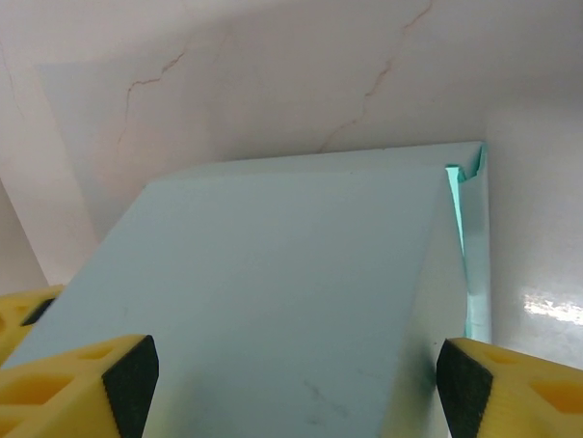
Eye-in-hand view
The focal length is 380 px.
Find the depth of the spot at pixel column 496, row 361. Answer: ~0.076 meters
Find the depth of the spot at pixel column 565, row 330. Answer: ~0.145 meters
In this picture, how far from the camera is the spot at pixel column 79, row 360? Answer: ~0.075 meters
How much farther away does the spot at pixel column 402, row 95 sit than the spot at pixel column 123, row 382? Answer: ~0.071 meters
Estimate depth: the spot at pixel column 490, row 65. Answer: ~0.127 meters
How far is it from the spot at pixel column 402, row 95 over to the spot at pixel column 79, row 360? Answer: ~0.137 meters
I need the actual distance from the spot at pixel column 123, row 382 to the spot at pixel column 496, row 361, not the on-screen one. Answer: ~0.077 meters
